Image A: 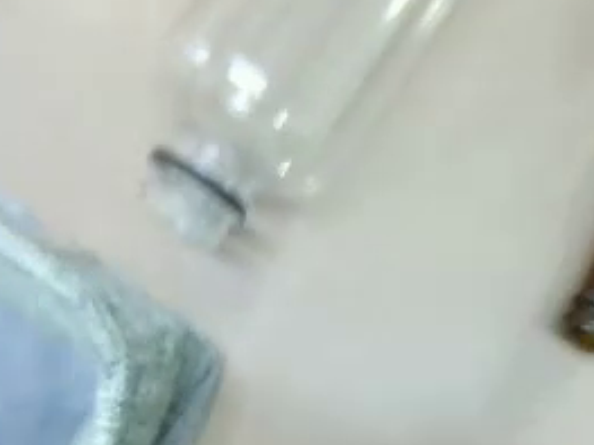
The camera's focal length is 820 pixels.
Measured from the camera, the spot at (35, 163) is 343 mm away.
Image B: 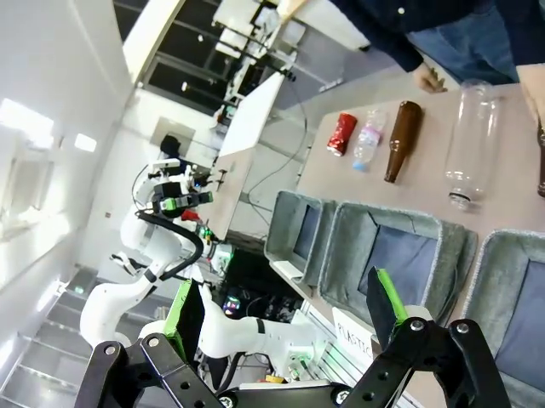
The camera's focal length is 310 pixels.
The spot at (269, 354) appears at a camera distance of 919 mm.
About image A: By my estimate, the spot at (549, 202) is 327 mm from the camera.
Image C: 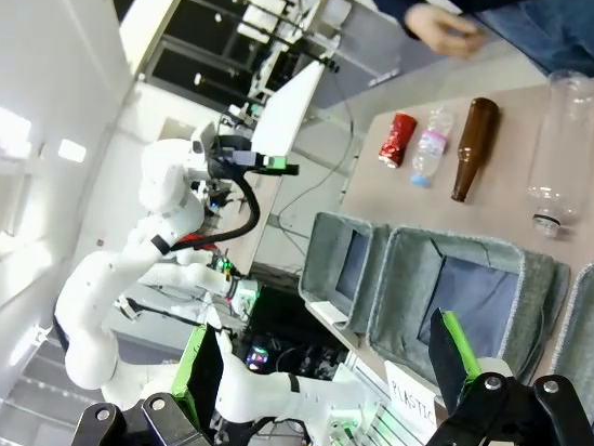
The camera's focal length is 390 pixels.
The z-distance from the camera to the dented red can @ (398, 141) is 900 mm.
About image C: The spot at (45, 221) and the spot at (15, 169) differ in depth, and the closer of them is the spot at (15, 169).
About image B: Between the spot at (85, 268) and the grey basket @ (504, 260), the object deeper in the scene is the spot at (85, 268).
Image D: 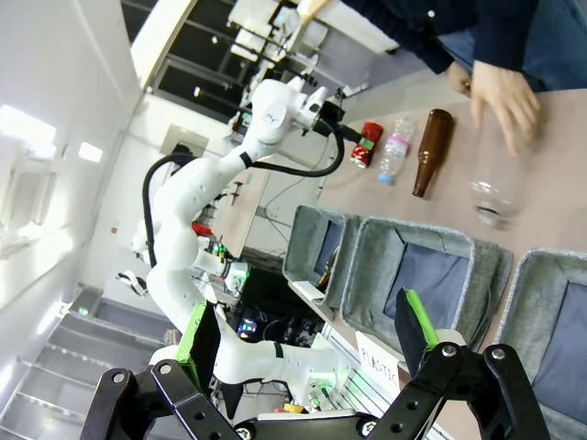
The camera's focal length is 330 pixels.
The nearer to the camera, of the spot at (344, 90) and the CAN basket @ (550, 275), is the CAN basket @ (550, 275).
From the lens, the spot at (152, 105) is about 5134 mm away.
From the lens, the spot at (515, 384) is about 81 mm away.
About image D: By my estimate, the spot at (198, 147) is 5527 mm from the camera.
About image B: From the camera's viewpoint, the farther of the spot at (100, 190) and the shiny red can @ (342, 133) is the spot at (100, 190).
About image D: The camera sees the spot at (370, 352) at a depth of 560 mm.
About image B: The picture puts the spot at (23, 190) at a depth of 2206 mm.
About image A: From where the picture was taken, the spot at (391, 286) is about 323 mm away.
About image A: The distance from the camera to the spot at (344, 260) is 326 mm.
